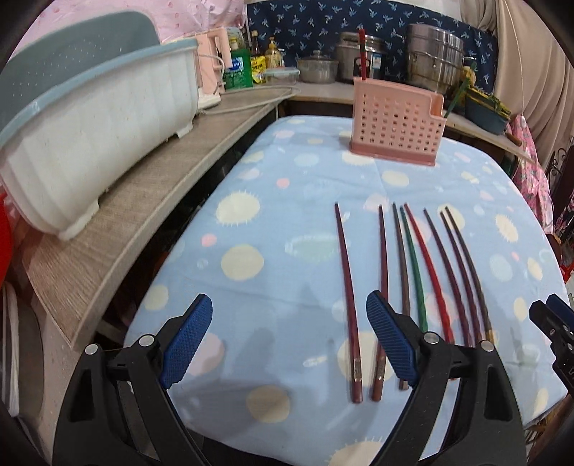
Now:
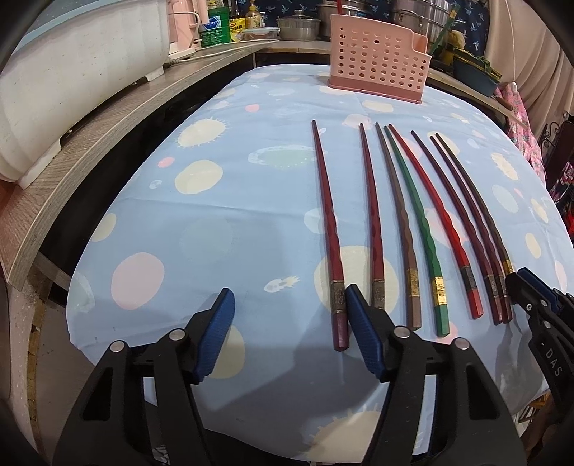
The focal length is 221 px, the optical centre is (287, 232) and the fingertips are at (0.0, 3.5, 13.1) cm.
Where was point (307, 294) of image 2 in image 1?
[333, 368]
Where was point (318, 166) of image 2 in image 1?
[341, 258]
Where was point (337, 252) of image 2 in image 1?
[356, 337]
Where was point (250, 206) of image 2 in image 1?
[289, 296]
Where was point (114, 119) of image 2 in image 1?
[156, 192]
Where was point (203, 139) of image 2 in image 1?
[241, 218]
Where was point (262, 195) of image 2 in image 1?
[298, 288]
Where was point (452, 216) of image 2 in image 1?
[448, 298]
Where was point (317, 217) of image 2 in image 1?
[342, 308]
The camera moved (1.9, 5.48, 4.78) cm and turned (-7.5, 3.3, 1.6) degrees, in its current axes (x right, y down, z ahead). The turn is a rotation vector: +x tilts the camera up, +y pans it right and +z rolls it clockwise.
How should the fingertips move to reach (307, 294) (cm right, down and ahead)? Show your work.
Same point in image 1: (333, 368)
Lens distortion: too large to triangulate
Depth ≈ 12.3 cm
Right of the camera = (x − centre x) × depth ÷ focal length = (307 − 287) × 12.3 ÷ 221 = 1.1 cm
Down from the camera = (y − centre y) × depth ÷ focal length = (294 − 232) × 12.3 ÷ 221 = 3.5 cm
From the fingertips = (right, down, depth) − fingertips = (1.1, 3.5, 12.3) − (0.0, 3.5, 13.1) = (1.1, 0.0, -0.8) cm
Between the fingers? yes
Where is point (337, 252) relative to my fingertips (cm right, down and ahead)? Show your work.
Same point in image 1: (356, 337)
Lens distortion: too large to triangulate
Depth ≈ 13.7 cm
Right of the camera = (x − centre x) × depth ÷ focal length = (337 − 287) × 13.7 ÷ 221 = 3.1 cm
Down from the camera = (y − centre y) × depth ÷ focal length = (252 − 232) × 13.7 ÷ 221 = 1.2 cm
From the fingertips = (right, down, depth) − fingertips = (3.1, 1.2, 13.7) − (0.0, 3.5, 13.1) = (3.1, -2.3, 0.6) cm
Between the fingers? no
